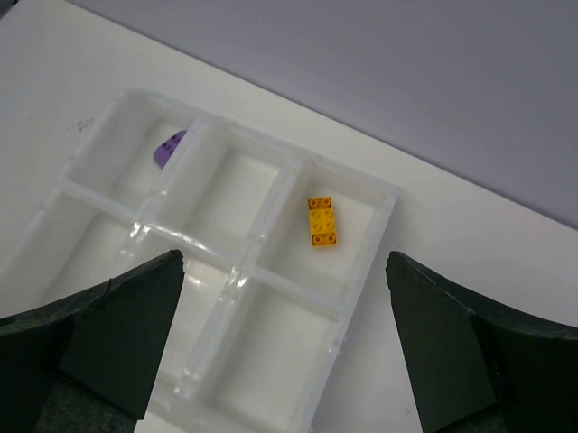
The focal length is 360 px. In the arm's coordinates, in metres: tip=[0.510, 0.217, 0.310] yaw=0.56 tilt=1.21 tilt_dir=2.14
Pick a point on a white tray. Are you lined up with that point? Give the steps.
White tray: pixel (267, 302)
Spot straight below the gripper: (298, 310)
Gap right in the image ≈ -0.037 m
Gap up in the image ≈ 0.009 m
Image right, in the arm's axes = (cos(yaw), sin(yaw)) = (cos(0.56), sin(0.56)) = (0.847, 0.531)
Image up, in the arm's axes = (-sin(yaw), cos(yaw)) = (-0.531, 0.847)
Move = gap right · image right + gap up · image up = -0.037 · (0.847, 0.531) + 0.009 · (-0.531, 0.847) = (-0.036, -0.012) m
Goal = tip + move = (0.510, 0.217) + (-0.036, -0.012) = (0.474, 0.205) m
Length of the move = √((-0.036)² + (-0.012)²) = 0.038 m
Lined up (within 0.02 m)? 0.038 ≥ 0.02, so no
